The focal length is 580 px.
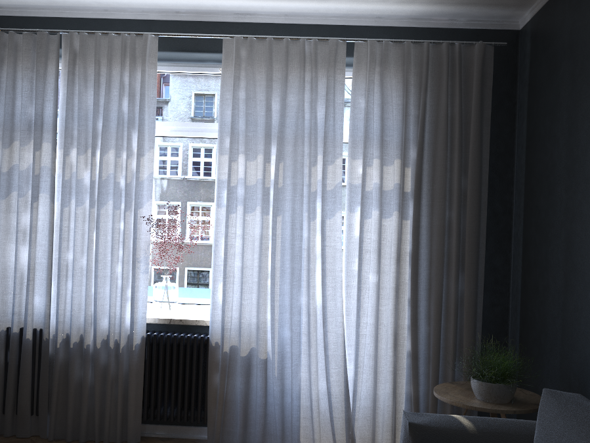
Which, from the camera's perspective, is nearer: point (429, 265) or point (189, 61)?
point (429, 265)

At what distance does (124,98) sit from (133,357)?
1750mm

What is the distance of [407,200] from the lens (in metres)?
3.85

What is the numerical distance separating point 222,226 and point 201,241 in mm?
466

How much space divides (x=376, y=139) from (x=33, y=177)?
234cm

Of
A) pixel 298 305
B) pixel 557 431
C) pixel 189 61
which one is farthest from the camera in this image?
pixel 189 61

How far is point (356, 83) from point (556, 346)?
206 centimetres

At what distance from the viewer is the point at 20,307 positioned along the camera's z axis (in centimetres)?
401

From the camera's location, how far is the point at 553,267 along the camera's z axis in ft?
10.9

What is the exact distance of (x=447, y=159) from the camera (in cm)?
385

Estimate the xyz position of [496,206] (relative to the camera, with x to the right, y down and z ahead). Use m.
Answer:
(1.41, -0.11, 4.05)

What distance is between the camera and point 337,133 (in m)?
3.93

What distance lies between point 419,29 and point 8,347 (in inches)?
142

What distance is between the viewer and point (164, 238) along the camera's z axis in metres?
3.99

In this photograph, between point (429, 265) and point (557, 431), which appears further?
point (429, 265)

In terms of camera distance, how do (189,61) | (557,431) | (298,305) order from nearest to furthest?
(557,431) → (298,305) → (189,61)

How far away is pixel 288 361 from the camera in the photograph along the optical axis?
3.89m

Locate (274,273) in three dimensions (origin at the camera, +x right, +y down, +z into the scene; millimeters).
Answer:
(-135, 348, 3869)

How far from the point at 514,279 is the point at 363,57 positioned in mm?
1824

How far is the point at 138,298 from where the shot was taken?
393 cm

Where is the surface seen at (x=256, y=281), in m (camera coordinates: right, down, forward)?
(-0.26, 0.41, 3.93)

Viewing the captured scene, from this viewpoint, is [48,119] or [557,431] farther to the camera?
[48,119]

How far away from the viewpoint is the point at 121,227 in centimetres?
397
